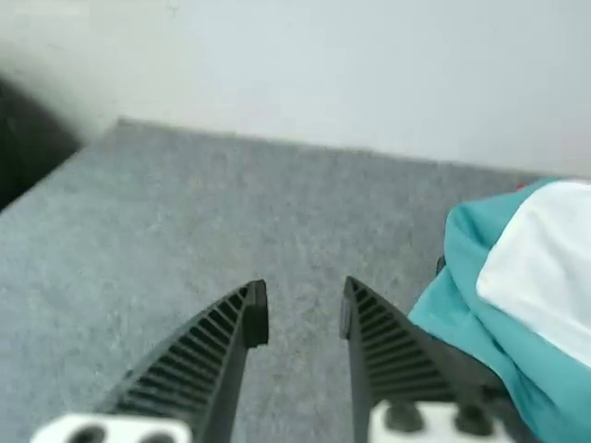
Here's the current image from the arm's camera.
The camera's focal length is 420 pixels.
deeper object, the teal shirt located at (x=480, y=305) vs pixel (x=150, y=161) = pixel (x=150, y=161)
deeper object, pixel (x=190, y=125) vs pixel (x=409, y=252) = pixel (x=190, y=125)
deeper object, pixel (x=163, y=179) vs pixel (x=18, y=36) = pixel (x=18, y=36)
depth at pixel (x=574, y=380) (m) = 0.276
pixel (x=292, y=395) range from camera (m) = 0.299
